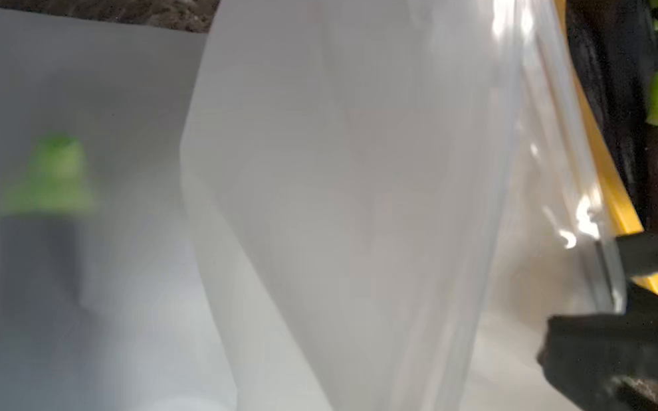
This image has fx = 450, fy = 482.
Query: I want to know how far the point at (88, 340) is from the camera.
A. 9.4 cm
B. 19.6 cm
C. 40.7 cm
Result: B
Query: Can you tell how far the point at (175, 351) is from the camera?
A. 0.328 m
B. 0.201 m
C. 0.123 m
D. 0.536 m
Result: B
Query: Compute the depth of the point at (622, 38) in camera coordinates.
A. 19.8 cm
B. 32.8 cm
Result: A
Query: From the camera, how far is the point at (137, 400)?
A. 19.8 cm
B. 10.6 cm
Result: A
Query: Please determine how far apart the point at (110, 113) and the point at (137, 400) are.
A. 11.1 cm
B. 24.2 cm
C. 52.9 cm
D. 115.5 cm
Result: A
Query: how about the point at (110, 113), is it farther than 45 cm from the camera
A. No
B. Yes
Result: A
